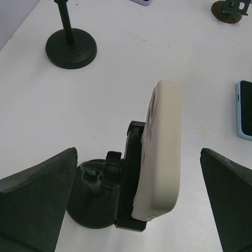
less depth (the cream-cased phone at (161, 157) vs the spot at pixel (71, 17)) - The cream-cased phone at (161, 157)
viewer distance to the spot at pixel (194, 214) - 13.7 inches
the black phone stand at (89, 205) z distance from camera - 12.9 inches
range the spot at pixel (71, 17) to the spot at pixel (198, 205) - 20.5 inches
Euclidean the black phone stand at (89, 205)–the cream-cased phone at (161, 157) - 10.4 inches
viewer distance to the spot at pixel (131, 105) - 17.0 inches
